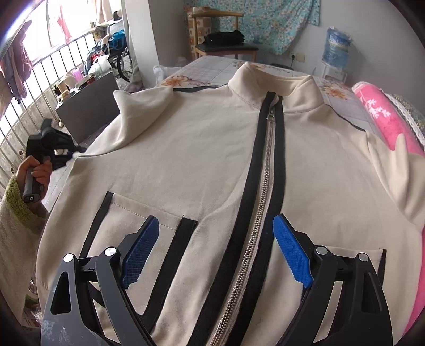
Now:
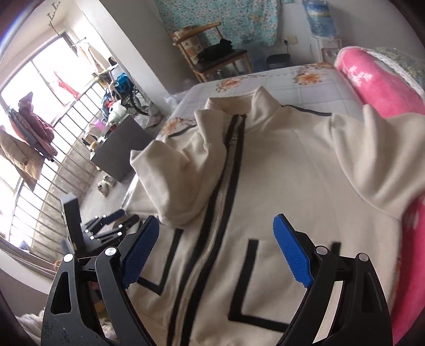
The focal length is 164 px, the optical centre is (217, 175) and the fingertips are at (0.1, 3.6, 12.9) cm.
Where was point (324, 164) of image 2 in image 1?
[366, 172]
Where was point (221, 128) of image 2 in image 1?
[250, 100]
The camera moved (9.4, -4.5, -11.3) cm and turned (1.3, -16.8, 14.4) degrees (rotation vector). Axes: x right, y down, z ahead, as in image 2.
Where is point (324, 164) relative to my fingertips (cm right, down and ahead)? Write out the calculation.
Same point in image 1: (366, 172)
Lens distortion: too large to triangulate
Depth ≈ 21.2 cm
Right of the camera ≈ 16.5 cm
Down from the camera ≈ -1.7 cm
Offset = (right, down, depth) - fingertips = (16.5, -1.7, 21.2) - (0.1, 3.6, 12.9) = (16.4, -5.3, 8.3) cm
Between the fingers? no
